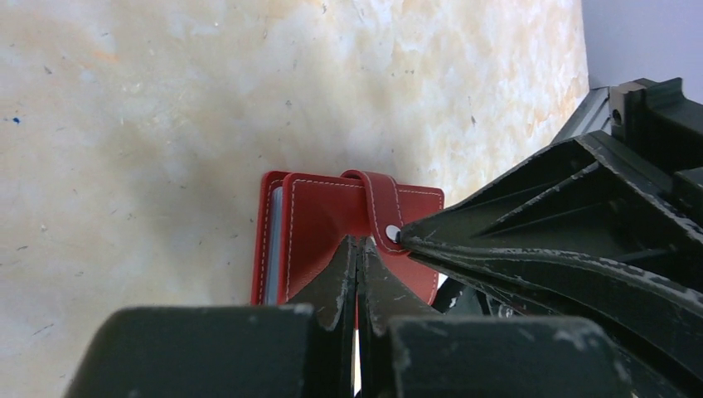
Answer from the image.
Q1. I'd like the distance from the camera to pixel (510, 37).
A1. Pixel (510, 37) has a depth from the camera of 11.7 inches.

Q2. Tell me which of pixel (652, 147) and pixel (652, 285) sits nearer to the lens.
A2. Comparing pixel (652, 147) with pixel (652, 285), the nearer to the camera is pixel (652, 285).

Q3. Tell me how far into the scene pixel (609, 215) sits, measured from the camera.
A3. Pixel (609, 215) sits 4.6 inches from the camera.

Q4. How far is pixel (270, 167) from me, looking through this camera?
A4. From the lens, pixel (270, 167) is about 6.1 inches away.

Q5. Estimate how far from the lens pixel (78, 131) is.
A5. Pixel (78, 131) is at a depth of 4.3 inches.

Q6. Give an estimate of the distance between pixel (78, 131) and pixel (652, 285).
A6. In the real scene, pixel (78, 131) and pixel (652, 285) are separated by 6.2 inches, point to point.

